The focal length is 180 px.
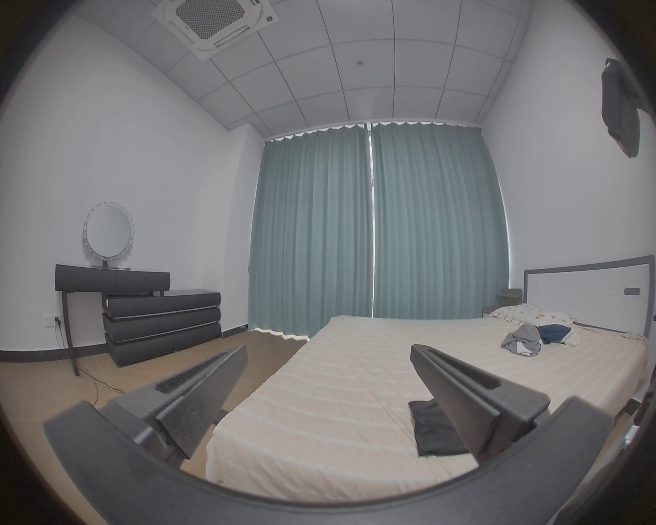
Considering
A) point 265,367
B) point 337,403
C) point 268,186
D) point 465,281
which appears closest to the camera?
point 337,403

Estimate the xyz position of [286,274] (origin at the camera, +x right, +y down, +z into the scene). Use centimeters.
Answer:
(-50.4, 14.9, 218.4)

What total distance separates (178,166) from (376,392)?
2.609 meters

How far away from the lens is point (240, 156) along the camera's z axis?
6.579 feet

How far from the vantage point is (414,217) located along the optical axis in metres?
1.852

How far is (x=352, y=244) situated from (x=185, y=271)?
198.3 cm

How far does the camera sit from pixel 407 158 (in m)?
1.928

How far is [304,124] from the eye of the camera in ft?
7.119

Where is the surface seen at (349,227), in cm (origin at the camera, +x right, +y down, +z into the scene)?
(25.6, -41.0, 202.0)

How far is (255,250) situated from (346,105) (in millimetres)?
2274

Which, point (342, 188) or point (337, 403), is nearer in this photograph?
point (337, 403)

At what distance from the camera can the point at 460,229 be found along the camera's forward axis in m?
1.709

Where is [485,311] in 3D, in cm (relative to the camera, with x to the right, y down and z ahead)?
(185.1, 57.0, 159.3)

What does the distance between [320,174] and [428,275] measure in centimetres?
182.0

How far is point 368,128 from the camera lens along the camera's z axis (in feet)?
6.781

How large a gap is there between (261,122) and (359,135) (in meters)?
1.432

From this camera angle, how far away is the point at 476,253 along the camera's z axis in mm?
1651

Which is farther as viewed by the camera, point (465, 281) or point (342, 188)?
point (342, 188)

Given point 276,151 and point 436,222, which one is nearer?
point 436,222

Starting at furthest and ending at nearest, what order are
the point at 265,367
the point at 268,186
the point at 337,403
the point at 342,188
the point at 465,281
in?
1. the point at 268,186
2. the point at 342,188
3. the point at 465,281
4. the point at 265,367
5. the point at 337,403

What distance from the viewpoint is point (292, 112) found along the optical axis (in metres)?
1.926

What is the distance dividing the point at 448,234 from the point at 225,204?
266.5 centimetres

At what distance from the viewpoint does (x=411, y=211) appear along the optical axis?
6.126 feet
